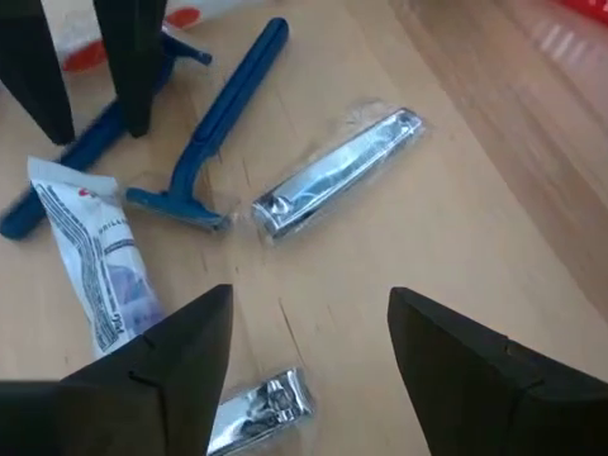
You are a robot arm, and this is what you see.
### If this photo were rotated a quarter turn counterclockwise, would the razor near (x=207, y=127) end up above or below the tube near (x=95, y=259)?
above

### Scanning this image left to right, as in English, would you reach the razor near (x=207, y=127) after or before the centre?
before

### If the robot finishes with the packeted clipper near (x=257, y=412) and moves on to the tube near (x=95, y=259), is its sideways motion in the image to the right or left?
left

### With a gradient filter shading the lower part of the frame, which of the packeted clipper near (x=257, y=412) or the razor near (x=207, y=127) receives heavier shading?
the packeted clipper

